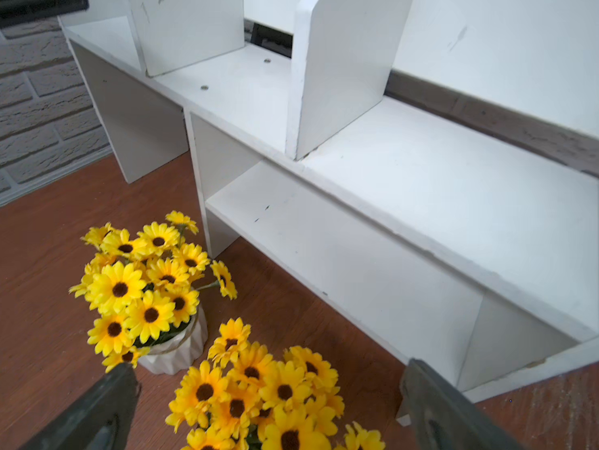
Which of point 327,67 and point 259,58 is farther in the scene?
point 259,58

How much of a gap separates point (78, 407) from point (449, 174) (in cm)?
23.6

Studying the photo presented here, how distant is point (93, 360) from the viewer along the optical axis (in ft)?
1.018

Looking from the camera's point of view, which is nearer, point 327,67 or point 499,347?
point 327,67

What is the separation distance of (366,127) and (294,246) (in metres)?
0.138

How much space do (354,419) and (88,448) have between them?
1.029 feet

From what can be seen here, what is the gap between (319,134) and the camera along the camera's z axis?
0.207 meters

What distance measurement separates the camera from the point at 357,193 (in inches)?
7.35

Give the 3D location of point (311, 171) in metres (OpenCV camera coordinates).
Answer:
(0.007, -0.036, 0.199)

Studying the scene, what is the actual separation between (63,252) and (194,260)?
0.971ft

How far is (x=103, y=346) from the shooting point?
0.210 metres

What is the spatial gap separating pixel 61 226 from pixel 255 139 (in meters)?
0.420

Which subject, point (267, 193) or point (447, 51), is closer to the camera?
point (447, 51)

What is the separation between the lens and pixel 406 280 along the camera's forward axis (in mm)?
304

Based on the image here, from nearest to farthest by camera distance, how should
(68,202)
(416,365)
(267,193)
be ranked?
1. (416,365)
2. (267,193)
3. (68,202)

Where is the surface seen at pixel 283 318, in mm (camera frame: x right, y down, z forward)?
(-24, 121, 377)

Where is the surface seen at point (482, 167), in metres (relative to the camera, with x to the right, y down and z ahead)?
(0.139, -0.041, 0.222)

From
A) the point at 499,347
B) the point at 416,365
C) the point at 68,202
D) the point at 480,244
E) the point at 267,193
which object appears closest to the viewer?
the point at 416,365

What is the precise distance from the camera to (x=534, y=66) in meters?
0.201

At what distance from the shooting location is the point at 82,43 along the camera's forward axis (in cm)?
29.6

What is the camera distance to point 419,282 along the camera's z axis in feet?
0.997

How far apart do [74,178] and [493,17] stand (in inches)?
24.67

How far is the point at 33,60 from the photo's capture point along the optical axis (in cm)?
45.6
